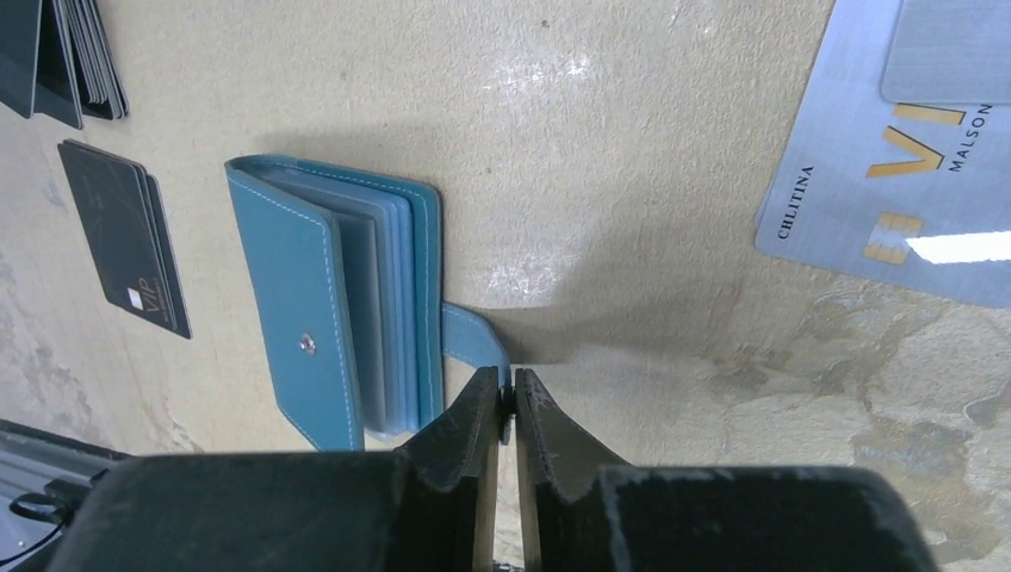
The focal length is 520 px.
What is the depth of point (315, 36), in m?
0.159
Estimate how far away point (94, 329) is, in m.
0.303
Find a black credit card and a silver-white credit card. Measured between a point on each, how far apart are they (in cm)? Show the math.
Black credit card: pixel (113, 187), depth ≈ 23.3 cm
Silver-white credit card: pixel (886, 205), depth ≈ 11.4 cm
Offset in the image plane ≈ 26.8 cm
Depth offset = 23.3 − 11.4 = 11.9 cm
Straight-line distance = √(offset in the image plane² + depth offset²) = √(26.8² + 11.9²) = 29.3 cm
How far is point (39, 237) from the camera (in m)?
0.286
